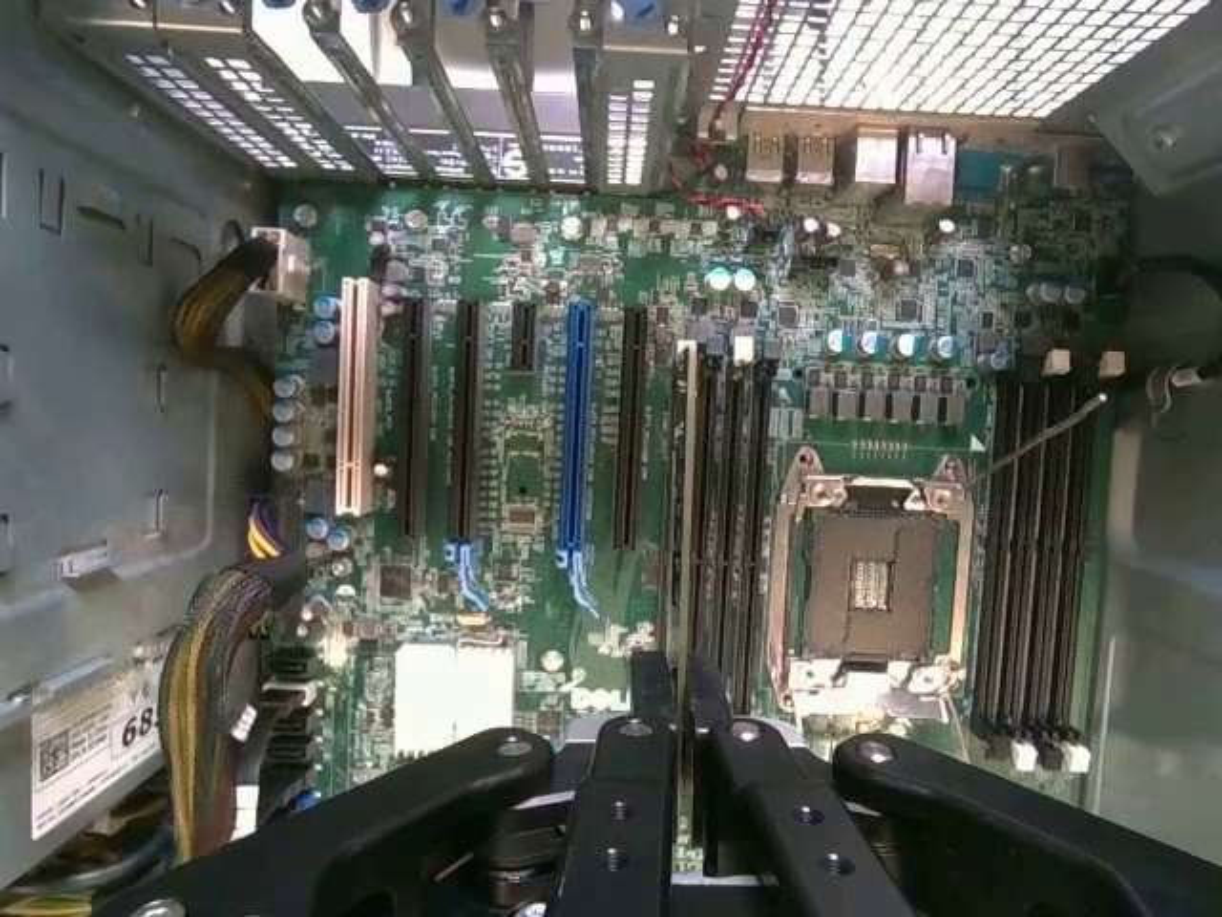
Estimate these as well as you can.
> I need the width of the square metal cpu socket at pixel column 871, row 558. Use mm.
Around 48 mm.
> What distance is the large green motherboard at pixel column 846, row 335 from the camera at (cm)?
Around 27.5 cm.
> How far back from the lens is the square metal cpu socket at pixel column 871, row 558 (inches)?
Around 11.3 in.
